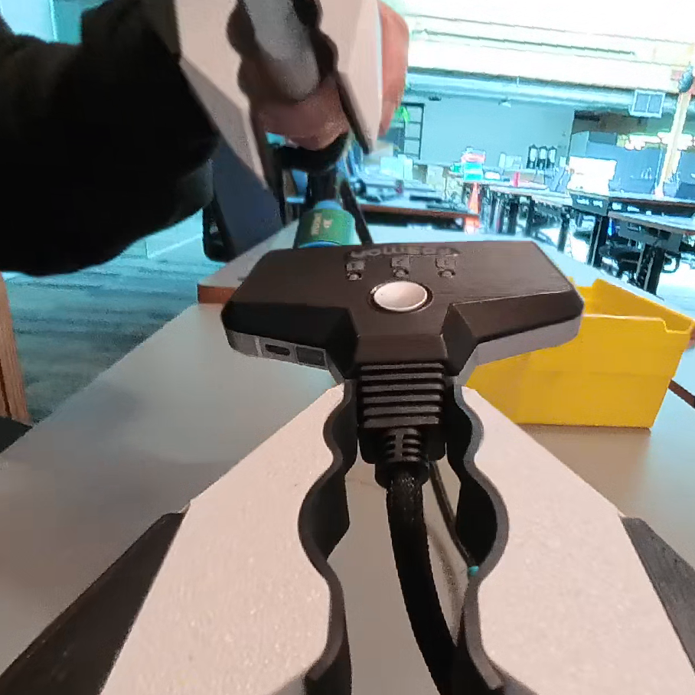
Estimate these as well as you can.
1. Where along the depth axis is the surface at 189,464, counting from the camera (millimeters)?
429mm.
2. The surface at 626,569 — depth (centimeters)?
7.7cm.
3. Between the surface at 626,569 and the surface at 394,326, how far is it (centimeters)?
9.2cm.
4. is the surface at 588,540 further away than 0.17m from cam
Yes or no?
No.
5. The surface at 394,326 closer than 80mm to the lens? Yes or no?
No.
